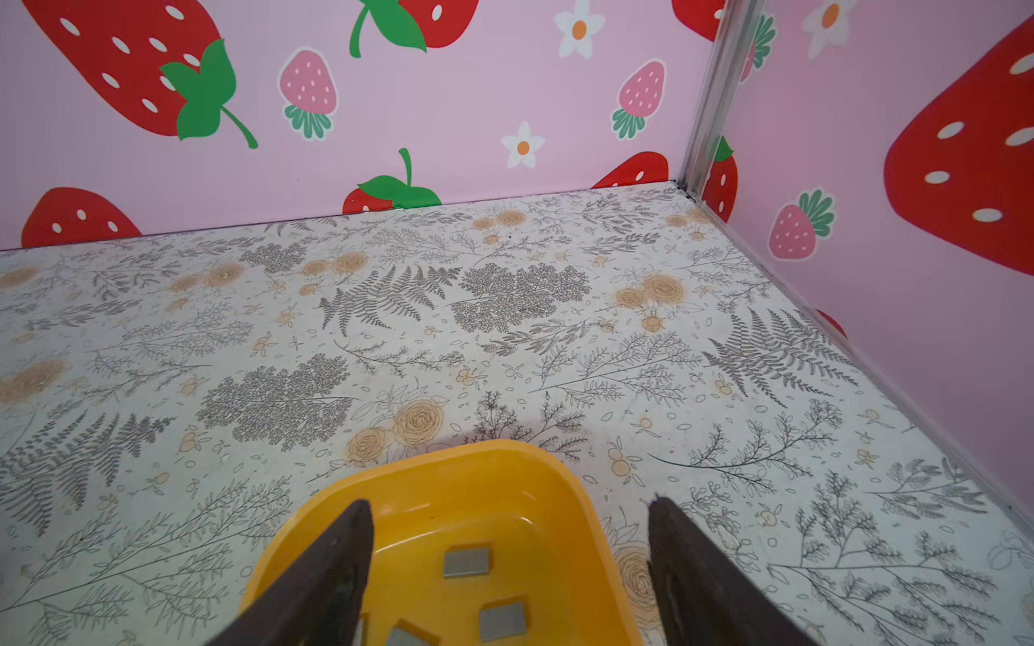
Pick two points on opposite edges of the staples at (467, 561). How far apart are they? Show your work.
Real size ≈ 2.8 cm
Opposite edges: (443, 564), (490, 560)
Size in the image = √((490 − 443)² + (564 − 560)²) = 47 px
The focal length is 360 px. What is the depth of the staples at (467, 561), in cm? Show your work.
Distance from the camera = focal length × real size / size in the image = 360 × 2.8 / 47 = 21.4 cm
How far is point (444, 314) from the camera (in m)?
0.376
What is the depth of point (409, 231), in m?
0.490
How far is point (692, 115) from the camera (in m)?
0.546
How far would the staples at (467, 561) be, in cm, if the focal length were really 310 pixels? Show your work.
Distance from the camera = focal length × real size / size in the image = 310 × 2.8 / 47 = 18.5 cm
